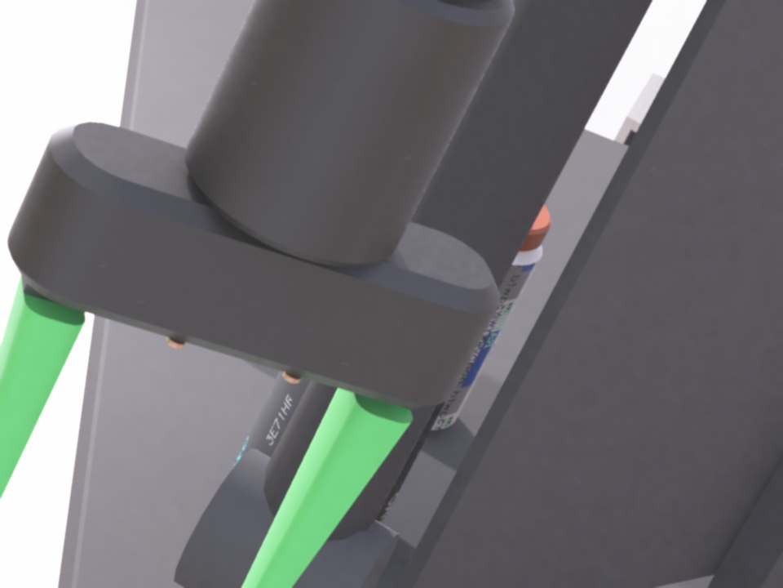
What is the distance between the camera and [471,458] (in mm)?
1194

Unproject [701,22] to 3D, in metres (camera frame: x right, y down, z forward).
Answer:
(0.120, -0.105, 1.104)

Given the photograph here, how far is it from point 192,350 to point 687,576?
32.3 centimetres

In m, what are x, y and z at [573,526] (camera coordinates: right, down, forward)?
(0.082, 0.104, 1.284)

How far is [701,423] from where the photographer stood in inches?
51.34

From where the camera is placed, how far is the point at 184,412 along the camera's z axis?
1.505 m

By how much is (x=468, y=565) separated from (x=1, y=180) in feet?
8.074

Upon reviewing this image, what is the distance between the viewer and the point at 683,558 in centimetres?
138.1

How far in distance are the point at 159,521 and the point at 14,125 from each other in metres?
2.428

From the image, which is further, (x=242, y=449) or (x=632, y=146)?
(x=242, y=449)

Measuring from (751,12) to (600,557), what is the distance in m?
0.314

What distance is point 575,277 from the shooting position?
3.780ft

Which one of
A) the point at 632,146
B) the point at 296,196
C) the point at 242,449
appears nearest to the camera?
the point at 296,196

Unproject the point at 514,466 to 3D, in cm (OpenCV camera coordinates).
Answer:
(5.2, 7.3, 121.3)

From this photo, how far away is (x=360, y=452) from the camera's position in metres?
0.789

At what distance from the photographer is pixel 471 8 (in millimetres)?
710

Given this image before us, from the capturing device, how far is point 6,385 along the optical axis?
2.500ft

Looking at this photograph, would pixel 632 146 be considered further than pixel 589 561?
No

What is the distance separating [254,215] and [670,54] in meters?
3.720

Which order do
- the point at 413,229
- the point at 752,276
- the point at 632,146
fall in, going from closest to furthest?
the point at 413,229 < the point at 632,146 < the point at 752,276

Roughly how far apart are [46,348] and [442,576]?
1.646 feet

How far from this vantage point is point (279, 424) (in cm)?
141.6

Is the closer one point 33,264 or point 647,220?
point 33,264
